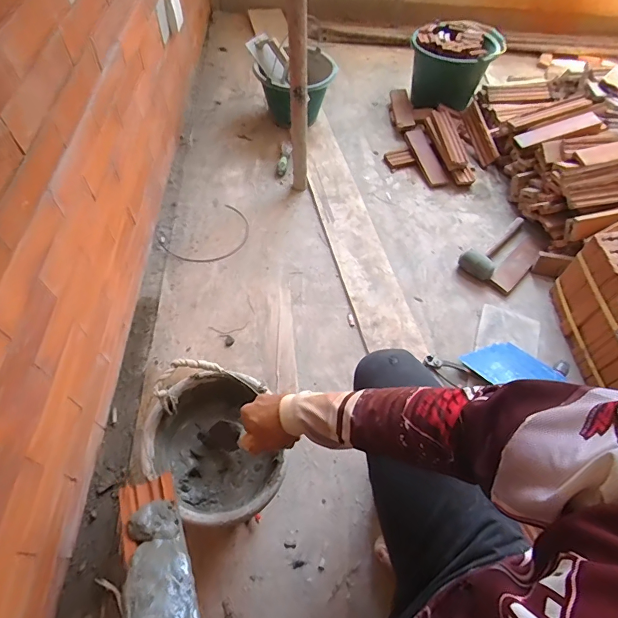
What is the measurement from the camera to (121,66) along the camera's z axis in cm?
90.5

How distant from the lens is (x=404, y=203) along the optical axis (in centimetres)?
129.4

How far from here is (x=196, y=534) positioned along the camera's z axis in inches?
29.68

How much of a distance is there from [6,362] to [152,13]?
1.010 meters

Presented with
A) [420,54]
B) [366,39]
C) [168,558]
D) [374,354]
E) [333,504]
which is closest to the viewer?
[168,558]

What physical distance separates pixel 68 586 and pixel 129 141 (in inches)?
35.78

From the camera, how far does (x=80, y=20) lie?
720 millimetres

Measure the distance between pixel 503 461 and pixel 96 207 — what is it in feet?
2.631

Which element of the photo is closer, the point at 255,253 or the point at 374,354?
the point at 374,354

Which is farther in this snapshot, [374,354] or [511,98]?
[511,98]

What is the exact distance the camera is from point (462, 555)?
0.520 m

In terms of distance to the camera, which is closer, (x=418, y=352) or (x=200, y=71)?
(x=418, y=352)

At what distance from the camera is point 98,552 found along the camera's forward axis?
0.754m

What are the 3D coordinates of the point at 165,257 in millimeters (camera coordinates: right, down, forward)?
(-387, -139, 1115)

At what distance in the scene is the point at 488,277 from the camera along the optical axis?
1134mm

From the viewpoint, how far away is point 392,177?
1.366 m

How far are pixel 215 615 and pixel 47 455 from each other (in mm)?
389

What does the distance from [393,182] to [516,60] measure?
3.242ft

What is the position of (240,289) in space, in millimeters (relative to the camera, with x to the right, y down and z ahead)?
(-178, -52, 1077)

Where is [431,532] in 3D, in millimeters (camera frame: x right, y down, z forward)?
(166, 303, 561)

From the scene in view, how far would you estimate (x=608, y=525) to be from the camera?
0.823ft

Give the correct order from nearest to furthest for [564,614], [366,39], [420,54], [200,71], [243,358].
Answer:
1. [564,614]
2. [243,358]
3. [420,54]
4. [200,71]
5. [366,39]

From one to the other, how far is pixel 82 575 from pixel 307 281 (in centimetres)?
77.1
